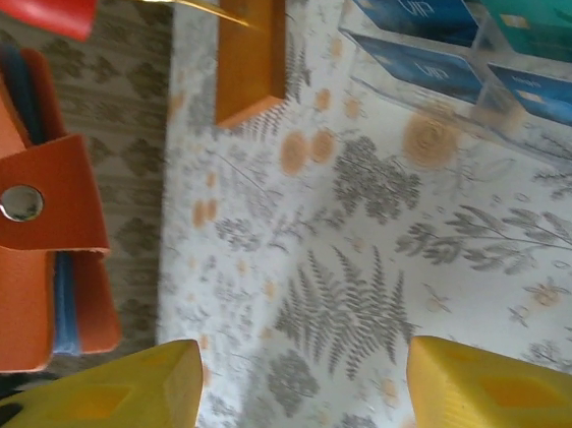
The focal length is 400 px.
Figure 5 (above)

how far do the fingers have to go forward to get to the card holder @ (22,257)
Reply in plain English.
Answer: 25 mm or so.
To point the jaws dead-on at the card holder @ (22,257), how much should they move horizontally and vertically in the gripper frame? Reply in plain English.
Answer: 79 mm left and 12 mm up should do it.
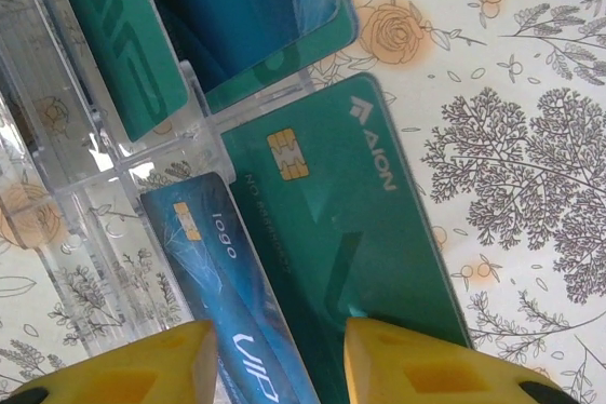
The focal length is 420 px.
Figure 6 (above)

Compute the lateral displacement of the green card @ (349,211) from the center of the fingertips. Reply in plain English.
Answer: My estimate is 14 mm right.
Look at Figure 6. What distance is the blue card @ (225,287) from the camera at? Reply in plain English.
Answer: Its depth is about 107 mm.
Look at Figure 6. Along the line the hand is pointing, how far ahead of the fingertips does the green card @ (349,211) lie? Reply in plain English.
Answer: 5 mm forward.
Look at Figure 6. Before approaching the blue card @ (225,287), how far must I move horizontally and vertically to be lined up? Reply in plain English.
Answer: About 14 mm left and 1 mm up.
